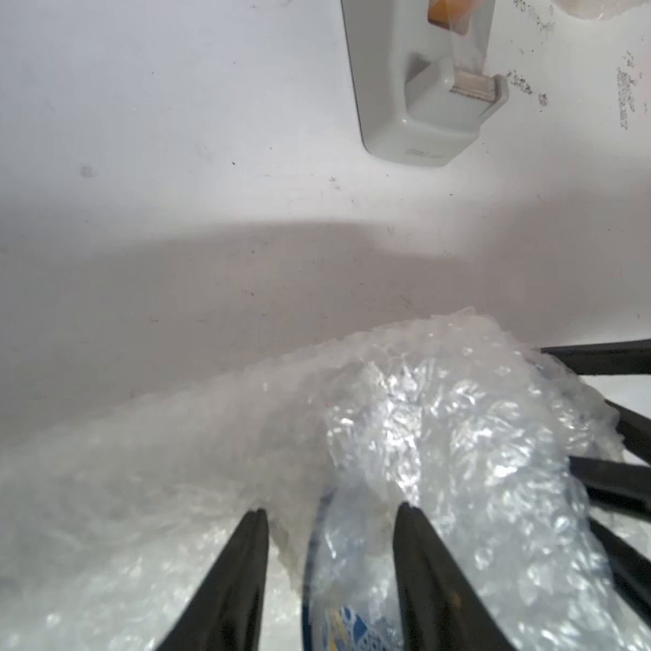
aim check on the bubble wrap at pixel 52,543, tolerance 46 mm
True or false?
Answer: False
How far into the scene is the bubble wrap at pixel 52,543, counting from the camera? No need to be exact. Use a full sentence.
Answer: Relative to the camera, the bubble wrap at pixel 52,543 sits at a depth of 106 mm.
